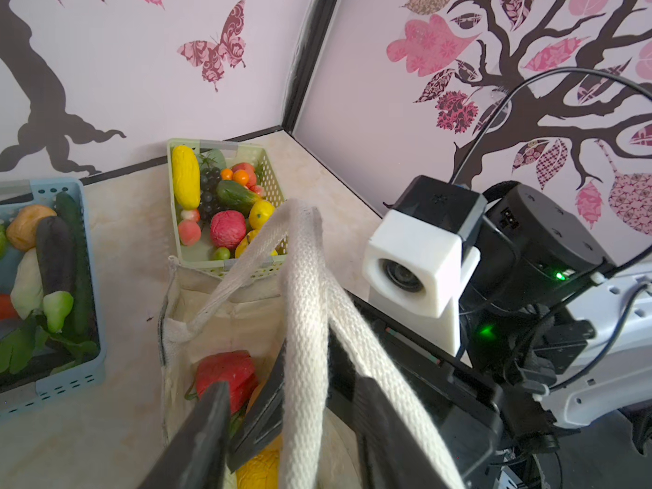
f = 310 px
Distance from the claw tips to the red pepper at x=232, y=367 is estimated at 0.320 meters.
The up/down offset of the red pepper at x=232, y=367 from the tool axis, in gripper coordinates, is 0.235 meters down.
